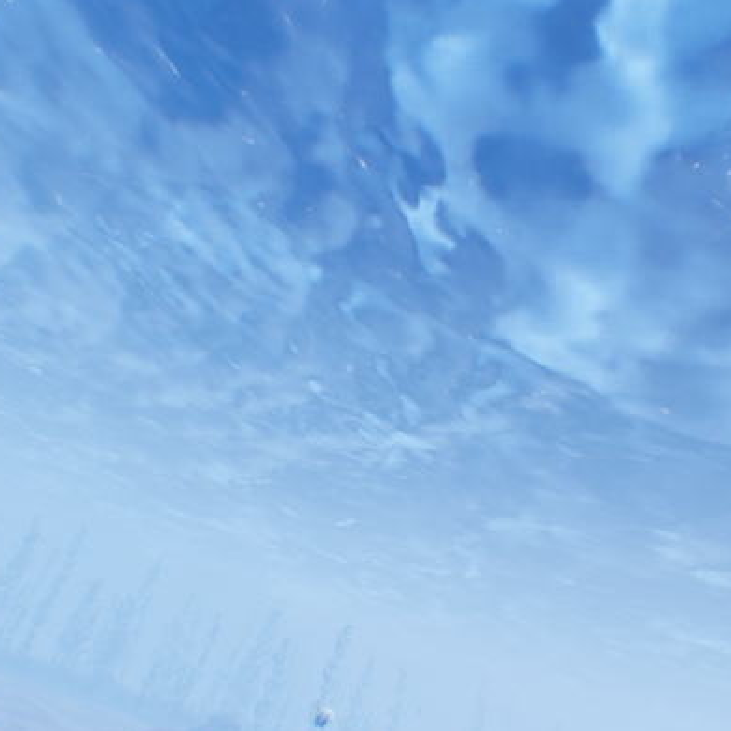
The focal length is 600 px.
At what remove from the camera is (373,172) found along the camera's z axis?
12.3 meters

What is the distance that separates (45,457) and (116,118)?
36169 mm

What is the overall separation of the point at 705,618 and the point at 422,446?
18304mm

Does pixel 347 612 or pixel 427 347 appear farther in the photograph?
pixel 347 612

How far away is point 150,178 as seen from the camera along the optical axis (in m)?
14.5

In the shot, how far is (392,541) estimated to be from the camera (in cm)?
3326

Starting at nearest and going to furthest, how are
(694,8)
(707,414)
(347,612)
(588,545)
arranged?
(694,8) → (707,414) → (588,545) → (347,612)

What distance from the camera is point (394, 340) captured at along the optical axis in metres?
16.7

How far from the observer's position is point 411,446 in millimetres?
22022

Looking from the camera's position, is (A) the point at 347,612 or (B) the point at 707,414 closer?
(B) the point at 707,414

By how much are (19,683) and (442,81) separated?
97.6 ft

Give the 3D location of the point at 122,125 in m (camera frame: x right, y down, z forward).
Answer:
(-5.15, -4.94, 13.39)

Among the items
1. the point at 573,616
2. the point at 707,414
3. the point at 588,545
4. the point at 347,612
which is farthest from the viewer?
the point at 347,612

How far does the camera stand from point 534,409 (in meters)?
17.4

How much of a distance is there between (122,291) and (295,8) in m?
11.6

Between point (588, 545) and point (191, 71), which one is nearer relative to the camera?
point (191, 71)

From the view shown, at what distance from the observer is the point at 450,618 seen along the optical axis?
46.8 m

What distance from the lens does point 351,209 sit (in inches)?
523

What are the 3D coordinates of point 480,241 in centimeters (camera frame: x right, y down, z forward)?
(238, -246, 1286)

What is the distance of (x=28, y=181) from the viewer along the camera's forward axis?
16.0m

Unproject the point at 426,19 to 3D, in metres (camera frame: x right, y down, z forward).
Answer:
(0.90, -5.04, 9.68)

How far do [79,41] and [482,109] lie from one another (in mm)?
7615

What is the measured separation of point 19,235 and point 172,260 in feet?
17.3
